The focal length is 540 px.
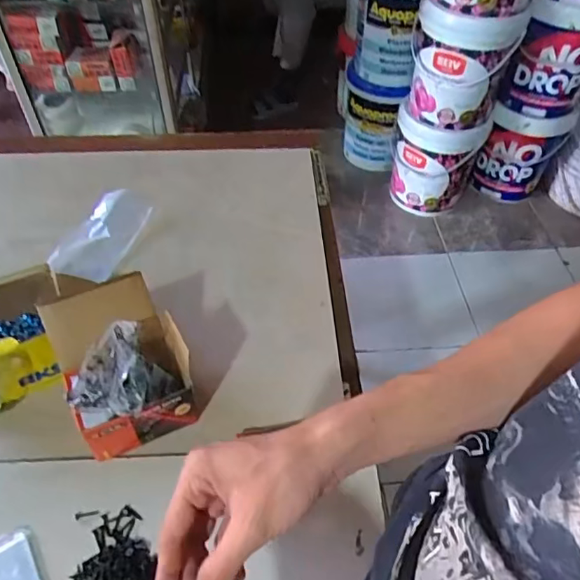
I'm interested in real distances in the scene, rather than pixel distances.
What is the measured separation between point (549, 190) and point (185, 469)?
210.5cm

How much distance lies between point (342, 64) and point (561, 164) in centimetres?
94.6

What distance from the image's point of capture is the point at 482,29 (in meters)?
1.502

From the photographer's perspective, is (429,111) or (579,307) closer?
(579,307)

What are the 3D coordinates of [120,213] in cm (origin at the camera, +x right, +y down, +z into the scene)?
(-27.8, -12.4, 87.9)

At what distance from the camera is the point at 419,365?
1645 mm

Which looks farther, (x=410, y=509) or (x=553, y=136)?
(x=553, y=136)

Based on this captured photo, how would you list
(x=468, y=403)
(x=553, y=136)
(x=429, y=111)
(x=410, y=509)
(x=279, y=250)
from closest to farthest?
(x=468, y=403), (x=410, y=509), (x=279, y=250), (x=429, y=111), (x=553, y=136)

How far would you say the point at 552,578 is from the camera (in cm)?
22.5

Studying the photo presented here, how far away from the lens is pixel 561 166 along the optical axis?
1998 mm

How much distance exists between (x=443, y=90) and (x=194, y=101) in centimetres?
102.4

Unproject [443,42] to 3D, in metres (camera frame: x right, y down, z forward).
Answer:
(0.447, -0.720, 1.560)

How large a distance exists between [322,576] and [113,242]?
0.567 metres

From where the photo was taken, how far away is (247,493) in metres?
0.311

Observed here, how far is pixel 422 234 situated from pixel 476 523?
1882mm

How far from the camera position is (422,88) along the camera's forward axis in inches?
68.01

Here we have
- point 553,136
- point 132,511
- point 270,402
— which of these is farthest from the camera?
point 553,136

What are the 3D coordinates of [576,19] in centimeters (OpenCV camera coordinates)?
(84.3, -79.8, 158.0)

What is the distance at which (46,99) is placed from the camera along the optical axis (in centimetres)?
146.3

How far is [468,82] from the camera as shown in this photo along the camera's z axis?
5.355 feet

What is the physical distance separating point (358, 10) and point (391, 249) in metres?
0.858

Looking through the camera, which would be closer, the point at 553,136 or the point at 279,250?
the point at 279,250

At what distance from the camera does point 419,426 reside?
342 mm
